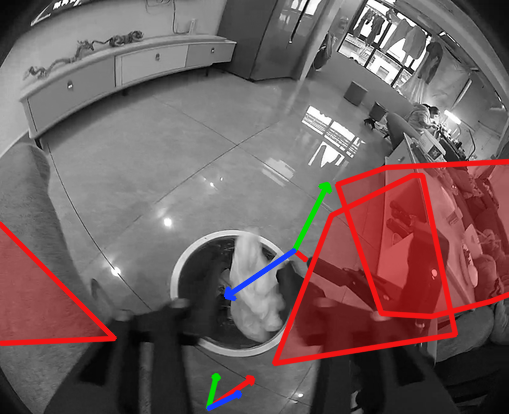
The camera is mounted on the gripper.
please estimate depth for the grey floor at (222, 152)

92.6 cm

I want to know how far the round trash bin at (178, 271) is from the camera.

32.9 cm

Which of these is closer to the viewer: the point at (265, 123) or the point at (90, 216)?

The point at (90, 216)

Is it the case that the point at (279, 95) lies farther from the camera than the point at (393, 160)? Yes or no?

Yes

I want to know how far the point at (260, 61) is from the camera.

143.6 cm

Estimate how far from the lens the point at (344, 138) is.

153.1 cm

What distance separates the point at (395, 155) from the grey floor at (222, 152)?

124.9 cm

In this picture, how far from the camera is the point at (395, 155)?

113.5 cm

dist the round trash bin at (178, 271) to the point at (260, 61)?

191.9 cm

